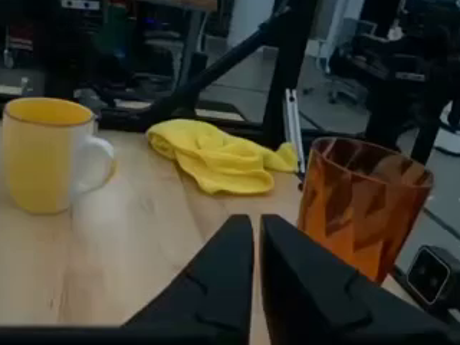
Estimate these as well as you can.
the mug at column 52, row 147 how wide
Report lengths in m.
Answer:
roughly 0.107 meters
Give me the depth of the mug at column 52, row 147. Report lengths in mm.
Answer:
Looks like 441 millimeters.
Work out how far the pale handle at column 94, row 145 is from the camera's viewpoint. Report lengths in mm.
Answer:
Close to 469 millimeters.
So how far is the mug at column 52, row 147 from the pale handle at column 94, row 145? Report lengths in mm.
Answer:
Straight line: 43 millimeters.
